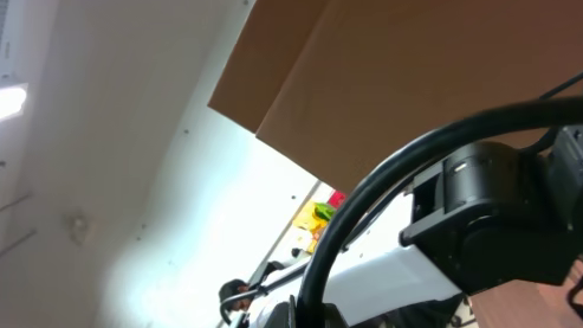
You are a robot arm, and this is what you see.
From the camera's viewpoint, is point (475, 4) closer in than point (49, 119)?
yes
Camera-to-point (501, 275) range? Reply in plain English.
Estimated at 0.21 metres.
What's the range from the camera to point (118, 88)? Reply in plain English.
Its depth is about 2.54 metres.
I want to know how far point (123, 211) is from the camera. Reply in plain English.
Roughly 2.84 metres.
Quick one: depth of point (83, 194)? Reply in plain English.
About 2.85 metres.
